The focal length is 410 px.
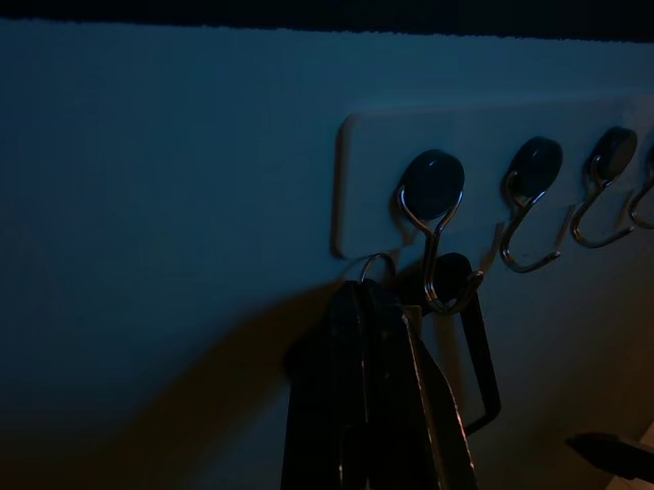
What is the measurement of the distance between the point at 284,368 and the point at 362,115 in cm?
7.6

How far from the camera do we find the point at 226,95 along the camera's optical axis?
81 millimetres

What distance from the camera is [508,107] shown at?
0.116m

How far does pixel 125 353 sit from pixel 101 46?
0.220 ft

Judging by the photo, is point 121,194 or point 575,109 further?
point 575,109

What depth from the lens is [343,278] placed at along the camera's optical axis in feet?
0.388

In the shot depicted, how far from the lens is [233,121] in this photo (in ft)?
0.276

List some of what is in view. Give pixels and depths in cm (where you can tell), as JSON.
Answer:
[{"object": "key ring", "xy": [375, 268]}, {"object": "strap", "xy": [480, 357], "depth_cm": 15.8}]

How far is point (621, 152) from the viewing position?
0.476 feet

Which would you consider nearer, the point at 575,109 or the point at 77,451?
the point at 77,451

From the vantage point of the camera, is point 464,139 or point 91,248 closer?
point 91,248

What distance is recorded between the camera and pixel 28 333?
84mm

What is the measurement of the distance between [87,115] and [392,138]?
0.217 feet

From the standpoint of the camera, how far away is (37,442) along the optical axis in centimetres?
9.8

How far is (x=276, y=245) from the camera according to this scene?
10.3cm

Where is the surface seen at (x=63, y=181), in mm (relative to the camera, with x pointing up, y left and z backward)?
(12, 48, -75)

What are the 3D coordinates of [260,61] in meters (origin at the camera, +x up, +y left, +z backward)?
(0.037, 0.014, -0.081)

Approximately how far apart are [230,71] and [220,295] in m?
0.052
